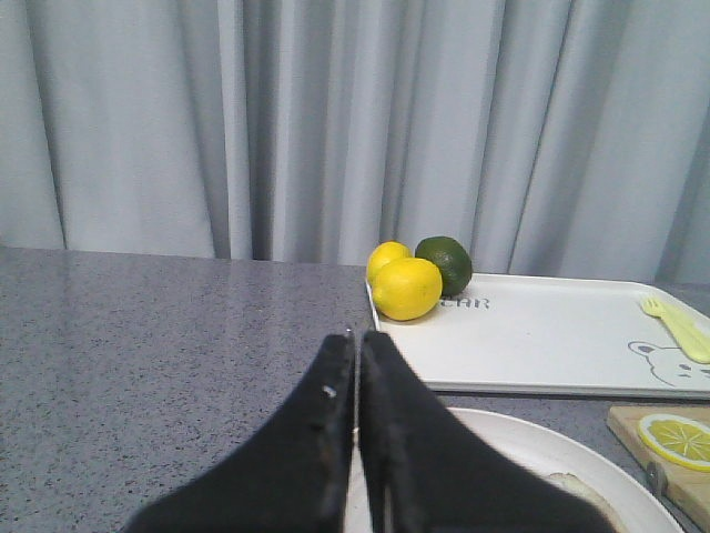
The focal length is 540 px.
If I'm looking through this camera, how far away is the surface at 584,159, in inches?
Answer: Looking through the camera, the surface at 584,159 is about 29.9 inches away.
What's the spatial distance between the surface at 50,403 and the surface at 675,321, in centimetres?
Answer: The distance separating the surface at 50,403 and the surface at 675,321 is roughly 61.2 centimetres.
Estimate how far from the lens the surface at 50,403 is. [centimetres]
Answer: In this image, the depth of the surface at 50,403 is roughly 40.0 centimetres.
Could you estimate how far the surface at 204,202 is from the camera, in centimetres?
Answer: In this image, the depth of the surface at 204,202 is roughly 73.0 centimetres.
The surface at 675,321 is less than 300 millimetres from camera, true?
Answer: No
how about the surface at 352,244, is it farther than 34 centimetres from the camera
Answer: Yes
